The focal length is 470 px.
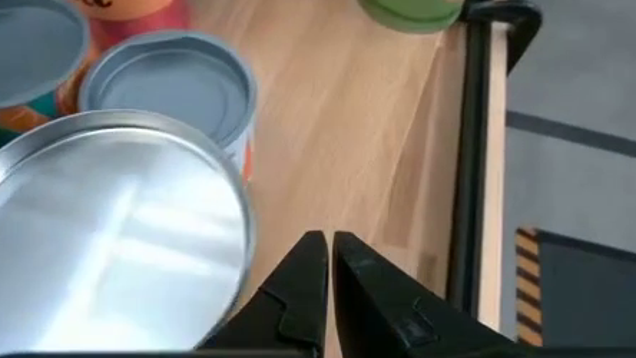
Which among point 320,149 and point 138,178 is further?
point 320,149

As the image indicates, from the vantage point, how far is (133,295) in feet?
0.354

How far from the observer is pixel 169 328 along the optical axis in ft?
0.347

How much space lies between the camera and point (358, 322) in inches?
3.18

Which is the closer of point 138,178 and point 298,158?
point 138,178

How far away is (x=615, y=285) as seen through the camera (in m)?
1.270

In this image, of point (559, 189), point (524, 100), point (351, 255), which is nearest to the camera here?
point (351, 255)

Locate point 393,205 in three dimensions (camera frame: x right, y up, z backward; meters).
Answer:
(0.061, -0.022, -0.390)

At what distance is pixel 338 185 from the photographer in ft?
0.748

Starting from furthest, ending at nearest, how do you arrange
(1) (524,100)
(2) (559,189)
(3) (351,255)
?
(1) (524,100) → (2) (559,189) → (3) (351,255)

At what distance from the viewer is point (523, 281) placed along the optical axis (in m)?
1.234

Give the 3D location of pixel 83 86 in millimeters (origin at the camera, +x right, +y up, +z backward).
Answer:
(-87, 34, -168)

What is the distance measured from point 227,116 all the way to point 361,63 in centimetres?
11.8

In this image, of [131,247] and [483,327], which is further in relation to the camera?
[131,247]

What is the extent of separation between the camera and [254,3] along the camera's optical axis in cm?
28.5

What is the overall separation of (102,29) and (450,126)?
31.3 cm

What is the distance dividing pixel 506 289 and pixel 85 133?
1252mm

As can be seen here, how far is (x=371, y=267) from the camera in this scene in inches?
3.39

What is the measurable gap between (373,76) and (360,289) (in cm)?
20.4

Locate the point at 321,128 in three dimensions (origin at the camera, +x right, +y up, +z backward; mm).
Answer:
(2, 26, -244)

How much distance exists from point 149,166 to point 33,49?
0.101 metres

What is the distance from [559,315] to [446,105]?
98.2 centimetres

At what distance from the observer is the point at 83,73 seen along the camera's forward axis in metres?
0.178
